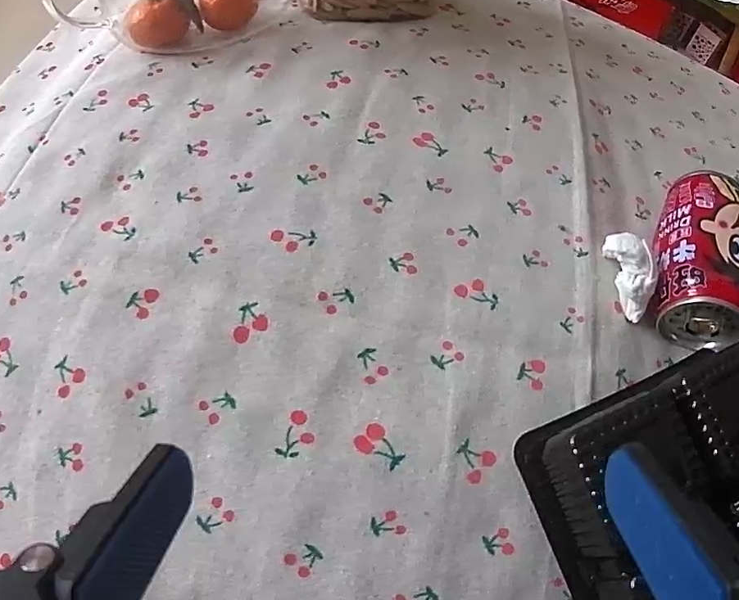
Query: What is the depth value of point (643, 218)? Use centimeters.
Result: 25.1 cm
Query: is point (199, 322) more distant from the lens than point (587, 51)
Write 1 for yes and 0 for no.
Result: 0
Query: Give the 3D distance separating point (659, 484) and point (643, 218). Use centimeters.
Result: 20.8 cm
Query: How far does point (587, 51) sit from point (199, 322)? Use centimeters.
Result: 32.8 cm
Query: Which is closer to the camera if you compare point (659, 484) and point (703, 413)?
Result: point (659, 484)
